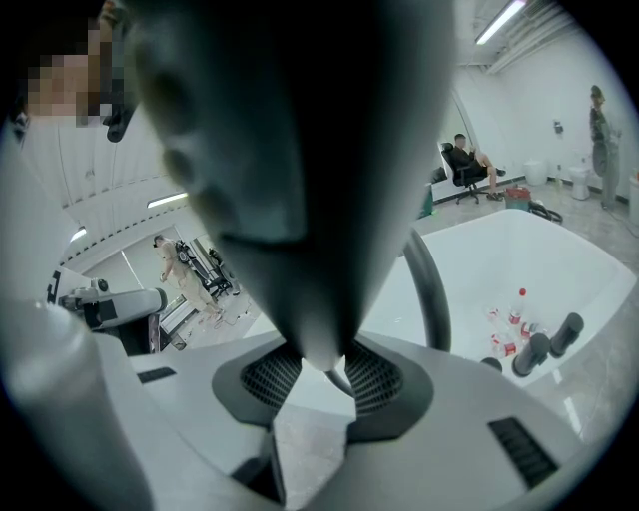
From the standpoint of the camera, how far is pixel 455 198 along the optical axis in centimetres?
252.6

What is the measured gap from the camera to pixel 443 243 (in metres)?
0.715

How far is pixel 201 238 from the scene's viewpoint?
4028 mm

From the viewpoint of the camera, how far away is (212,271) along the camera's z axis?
3.899m

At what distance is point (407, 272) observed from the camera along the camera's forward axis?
821 millimetres

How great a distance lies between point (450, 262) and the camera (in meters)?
0.722

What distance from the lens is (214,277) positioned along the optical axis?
3922 mm
